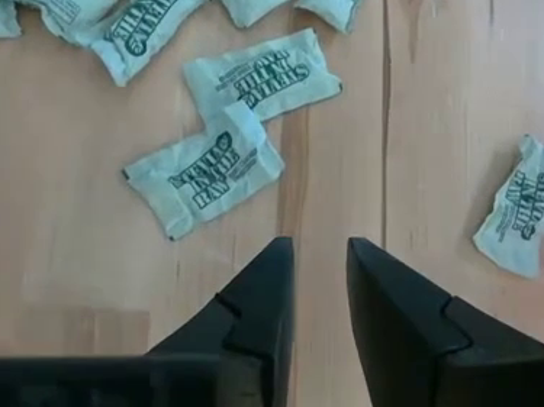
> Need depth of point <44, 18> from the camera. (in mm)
172 mm from the camera.
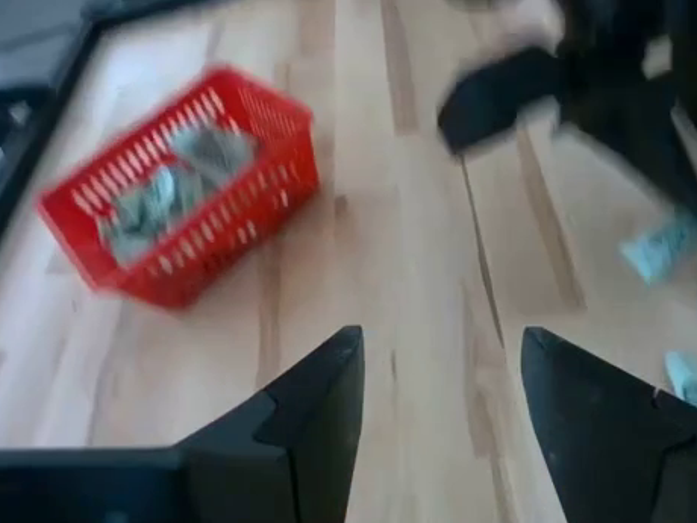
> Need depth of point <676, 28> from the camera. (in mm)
181 mm from the camera.
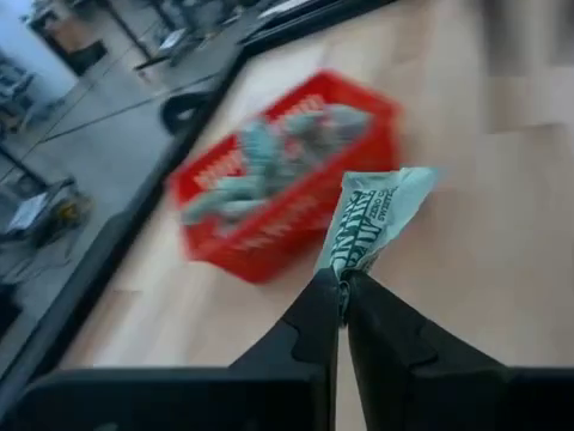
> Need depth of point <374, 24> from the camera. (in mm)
450 mm from the camera.
